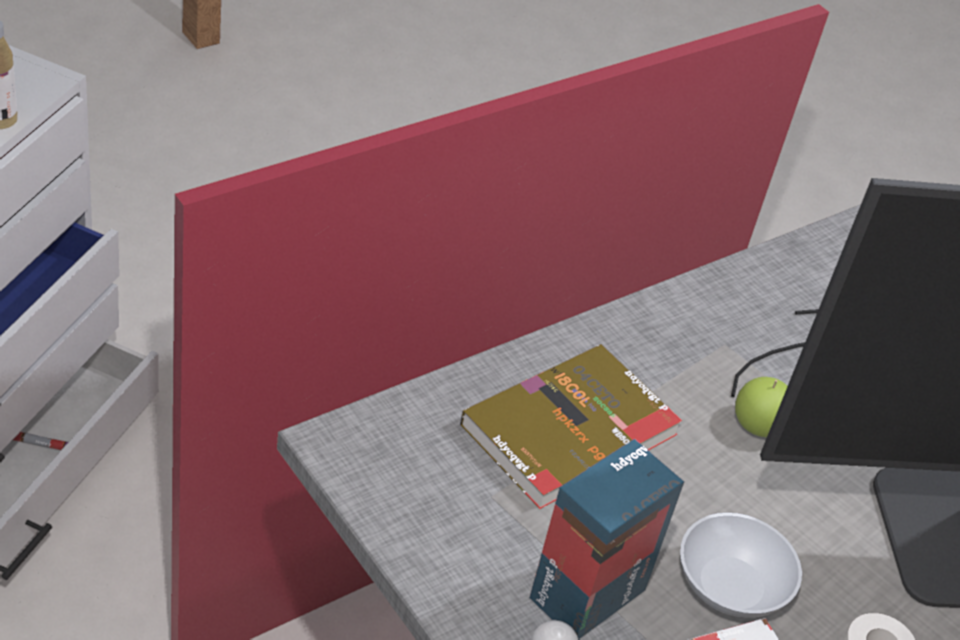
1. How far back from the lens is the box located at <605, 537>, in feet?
4.2 ft
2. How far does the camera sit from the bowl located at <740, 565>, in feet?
4.9 ft
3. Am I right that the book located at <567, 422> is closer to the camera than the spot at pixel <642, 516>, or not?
no
